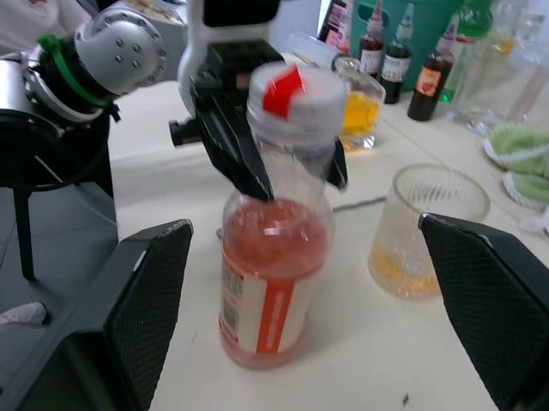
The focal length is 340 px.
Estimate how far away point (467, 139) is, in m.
0.482
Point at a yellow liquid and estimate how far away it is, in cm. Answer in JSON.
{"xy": [361, 110], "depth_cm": 41.5}
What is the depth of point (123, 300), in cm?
6.1
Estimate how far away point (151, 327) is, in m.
0.071
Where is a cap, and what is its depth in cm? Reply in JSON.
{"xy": [311, 120], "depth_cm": 11.7}
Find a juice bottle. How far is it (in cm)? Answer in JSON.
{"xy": [277, 240], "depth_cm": 15.9}
